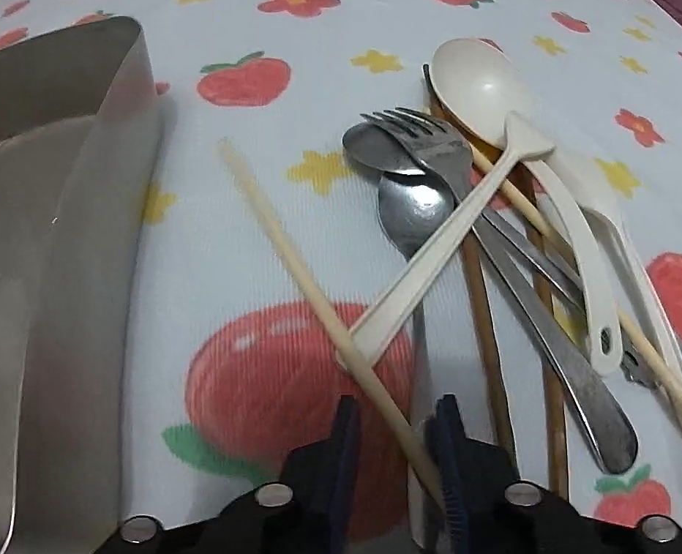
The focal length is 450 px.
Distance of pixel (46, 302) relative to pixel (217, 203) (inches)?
3.6 in

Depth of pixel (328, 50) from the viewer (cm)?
23.5 cm

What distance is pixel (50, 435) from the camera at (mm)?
81 mm

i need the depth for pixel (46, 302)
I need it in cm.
8.9 cm

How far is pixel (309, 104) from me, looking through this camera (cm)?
20.6 cm

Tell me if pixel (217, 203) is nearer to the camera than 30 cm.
yep

